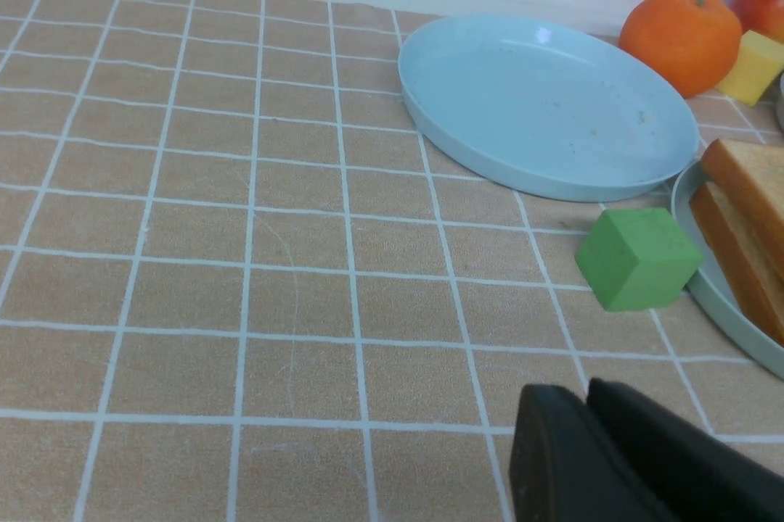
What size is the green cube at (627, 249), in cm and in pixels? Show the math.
Physical size ≈ 5.3 cm
Opposite edges: (600, 216), (670, 302)
Size in the image = √((670 − 600)² + (302 − 216)²) = 111 px
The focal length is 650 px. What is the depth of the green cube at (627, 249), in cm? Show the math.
Depth = focal length × physical size / size in the image = 650 × 5.3 / 111 = 31.0 cm
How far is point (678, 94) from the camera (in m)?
0.418
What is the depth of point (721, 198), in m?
0.348
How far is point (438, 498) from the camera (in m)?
0.232
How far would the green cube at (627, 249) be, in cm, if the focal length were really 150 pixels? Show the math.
Depth = focal length × physical size / size in the image = 150 × 5.3 / 111 = 7.2 cm
